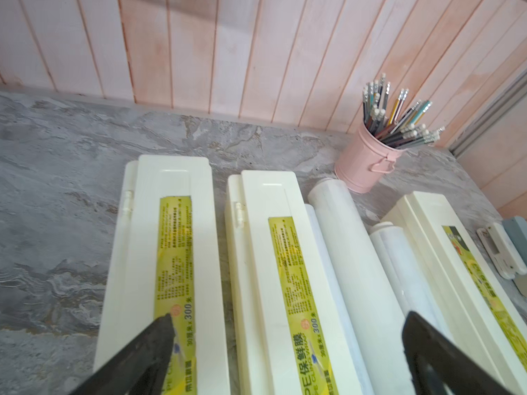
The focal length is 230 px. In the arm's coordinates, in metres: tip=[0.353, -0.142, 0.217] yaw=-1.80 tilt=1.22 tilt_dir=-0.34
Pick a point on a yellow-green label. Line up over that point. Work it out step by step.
Yellow-green label: at (314, 369)
Spot straight below the gripper: (227, 378)
Error right in the image ≈ 0.060 m
Error up in the image ≈ -0.001 m
Image right, in the arm's axes = (cos(yaw), sin(yaw)) = (cos(-1.80), sin(-1.80)) = (-0.227, -0.974)
Image up, in the arm's axes = (-sin(yaw), cos(yaw)) = (0.974, -0.227)
Move = error right * image right + error up * image up = 0.060 * (-0.227, -0.974) + (-0.001) * (0.974, -0.227) = (-0.015, -0.058) m
New position = tip + move = (0.353, -0.142) + (-0.015, -0.058) = (0.338, -0.200) m
Length of the move = sqrt((-0.015)^2 + (-0.058)^2) = 0.060 m
Lined up before the move (within 0.02 m)? 0.060 >= 0.02, so no
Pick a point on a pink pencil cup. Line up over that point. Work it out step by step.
Pink pencil cup: at (366, 160)
Spot straight below the gripper: (227, 378)
Error right in the image ≈ 0.188 m
Error up in the image ≈ 0.290 m
Image right, in the arm's axes = (cos(yaw), sin(yaw)) = (cos(-1.80), sin(-1.80)) = (-0.227, -0.974)
Image up, in the arm's axes = (-sin(yaw), cos(yaw)) = (0.974, -0.227)
Move = error right * image right + error up * image up = 0.188 * (-0.227, -0.974) + 0.290 * (0.974, -0.227) = (0.240, -0.249) m
New position = tip + move = (0.353, -0.142) + (0.240, -0.249) = (0.593, -0.391) m
Length of the move = sqrt(0.240^2 + (-0.249)^2) = 0.346 m
Lined up before the move (within 0.02 m)? 0.346 >= 0.02, so no
